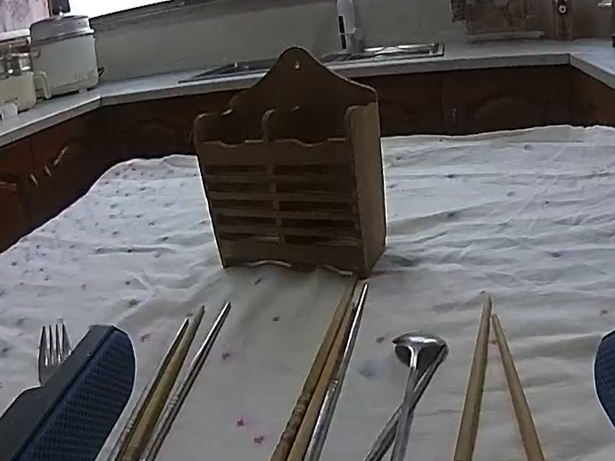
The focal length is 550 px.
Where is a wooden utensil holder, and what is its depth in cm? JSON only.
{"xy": [289, 163], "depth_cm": 43.6}
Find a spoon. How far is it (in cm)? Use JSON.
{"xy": [408, 344], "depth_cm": 33.7}
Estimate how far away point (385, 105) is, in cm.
150.0
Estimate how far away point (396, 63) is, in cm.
145.4
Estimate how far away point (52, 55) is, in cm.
175.2
